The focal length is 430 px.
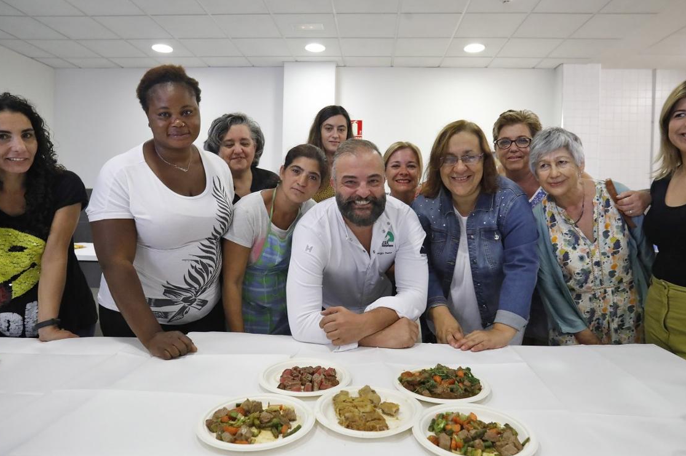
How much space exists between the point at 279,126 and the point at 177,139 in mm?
4701

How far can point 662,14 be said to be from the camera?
13.8 feet

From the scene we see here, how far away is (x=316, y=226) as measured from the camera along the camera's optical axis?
5.82 ft

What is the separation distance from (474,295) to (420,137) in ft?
14.7

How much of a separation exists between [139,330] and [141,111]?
5.79 m

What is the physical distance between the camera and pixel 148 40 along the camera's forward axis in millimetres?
5092

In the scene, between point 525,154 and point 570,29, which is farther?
point 570,29

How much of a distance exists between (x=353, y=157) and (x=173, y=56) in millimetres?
4918

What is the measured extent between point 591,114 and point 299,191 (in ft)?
17.7

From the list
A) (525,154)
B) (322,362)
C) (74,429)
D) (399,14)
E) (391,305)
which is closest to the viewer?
(74,429)

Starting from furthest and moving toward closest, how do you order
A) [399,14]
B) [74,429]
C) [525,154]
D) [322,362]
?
[399,14] → [525,154] → [322,362] → [74,429]

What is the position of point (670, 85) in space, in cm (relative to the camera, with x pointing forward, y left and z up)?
(616, -476, 207)

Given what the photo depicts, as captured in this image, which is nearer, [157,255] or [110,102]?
[157,255]

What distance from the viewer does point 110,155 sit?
6454 millimetres

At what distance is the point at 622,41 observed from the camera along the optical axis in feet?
16.1

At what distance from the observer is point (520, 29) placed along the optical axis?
4519 millimetres

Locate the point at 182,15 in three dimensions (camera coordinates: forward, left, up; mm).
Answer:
(4369, 1593, 2119)

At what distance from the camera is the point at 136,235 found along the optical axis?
5.37 ft

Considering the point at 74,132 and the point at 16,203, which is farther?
the point at 74,132

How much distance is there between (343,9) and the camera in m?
4.14

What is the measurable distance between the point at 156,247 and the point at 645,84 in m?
7.14

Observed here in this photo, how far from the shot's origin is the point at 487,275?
189 centimetres

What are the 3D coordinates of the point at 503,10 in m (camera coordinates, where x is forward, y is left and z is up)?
(4.09, -1.53, 2.07)
